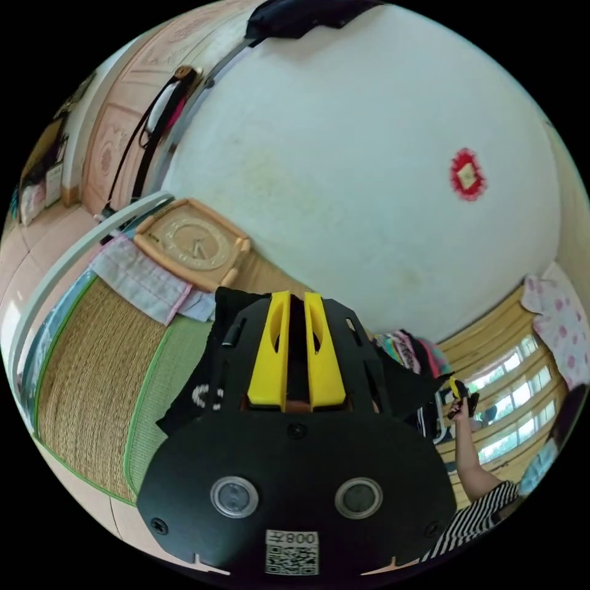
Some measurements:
The spot at pixel x=252, y=232 lies at roughly 92.1 cm from the camera.
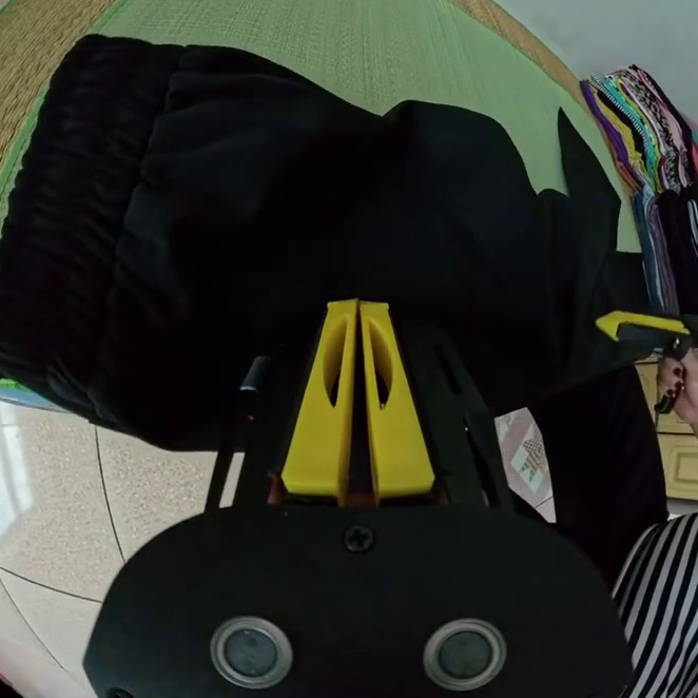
The spot at pixel x=287, y=540 lies at roughly 5.1 cm from the camera.
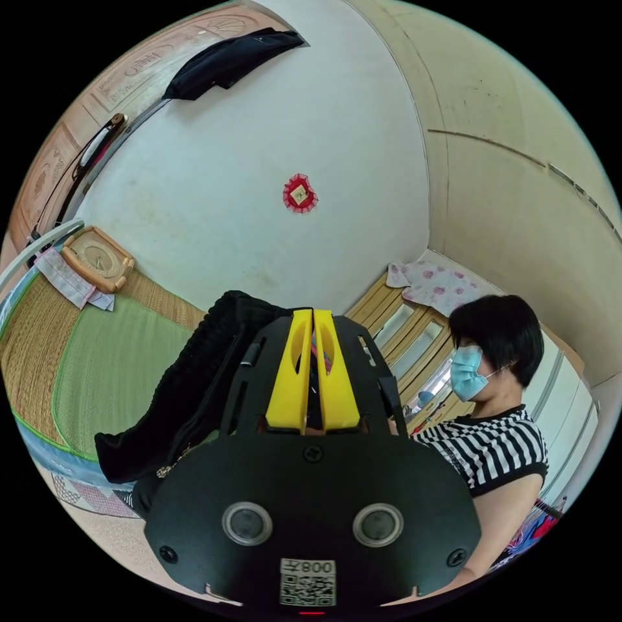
The spot at pixel x=197, y=266 lies at roughly 122.7 cm from the camera.
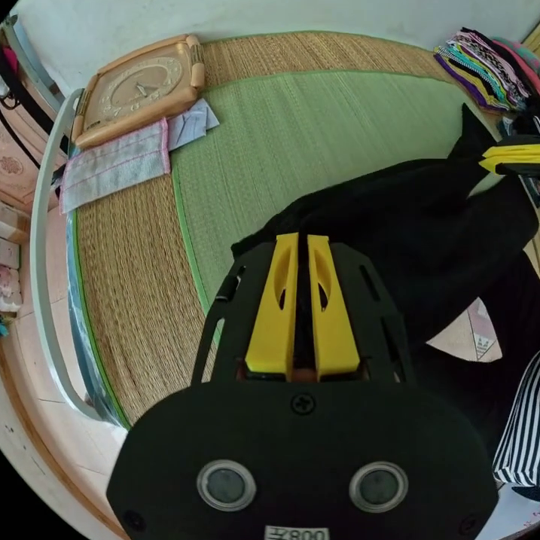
The spot at pixel x=362, y=124 lies at roughly 50.1 cm from the camera.
